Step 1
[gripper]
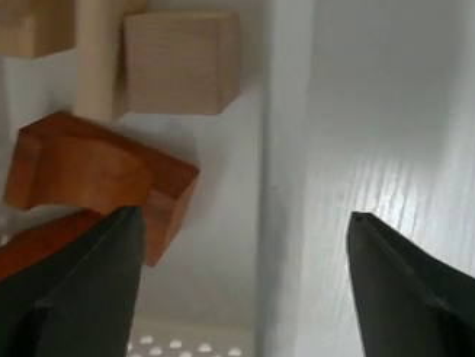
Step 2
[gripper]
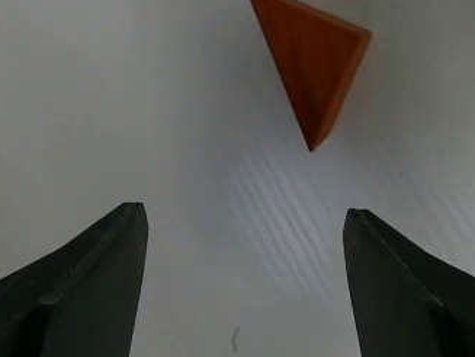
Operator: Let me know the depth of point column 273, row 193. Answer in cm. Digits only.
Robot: 22.8
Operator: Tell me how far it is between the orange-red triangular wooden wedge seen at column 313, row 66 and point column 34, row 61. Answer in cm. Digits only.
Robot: 13.5
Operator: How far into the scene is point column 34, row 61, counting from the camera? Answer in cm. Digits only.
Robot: 25.1
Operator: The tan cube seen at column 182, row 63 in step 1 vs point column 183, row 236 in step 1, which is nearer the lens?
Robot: tan cube seen at column 182, row 63 in step 1
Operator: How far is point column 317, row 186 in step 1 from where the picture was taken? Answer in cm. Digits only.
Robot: 20.9
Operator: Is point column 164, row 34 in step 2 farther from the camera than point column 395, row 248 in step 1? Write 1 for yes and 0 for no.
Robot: 1
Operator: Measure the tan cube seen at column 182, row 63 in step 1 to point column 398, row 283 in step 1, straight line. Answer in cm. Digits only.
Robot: 9.6
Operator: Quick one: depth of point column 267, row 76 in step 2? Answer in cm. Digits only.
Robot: 21.6
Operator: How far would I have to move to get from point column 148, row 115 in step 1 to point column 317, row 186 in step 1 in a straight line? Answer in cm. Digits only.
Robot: 6.7
